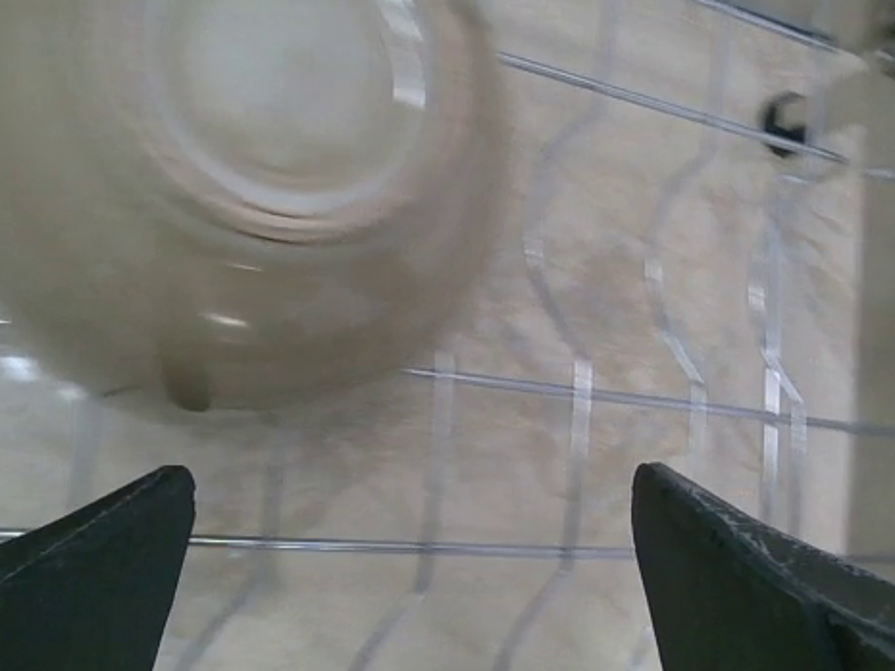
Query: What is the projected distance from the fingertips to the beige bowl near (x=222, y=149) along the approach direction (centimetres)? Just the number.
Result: 1.3
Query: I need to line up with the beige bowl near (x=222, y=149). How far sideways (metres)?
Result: left by 0.025
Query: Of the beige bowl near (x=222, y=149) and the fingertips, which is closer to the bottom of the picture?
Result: the fingertips
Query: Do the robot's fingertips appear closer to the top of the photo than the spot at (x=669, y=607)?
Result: yes
